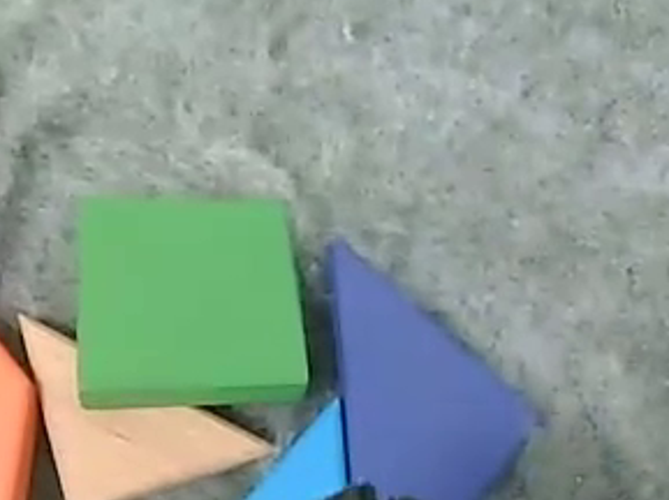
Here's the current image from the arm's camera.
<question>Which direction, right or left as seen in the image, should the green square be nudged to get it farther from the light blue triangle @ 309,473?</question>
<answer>left</answer>
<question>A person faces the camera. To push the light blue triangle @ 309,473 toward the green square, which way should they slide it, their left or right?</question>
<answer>right</answer>
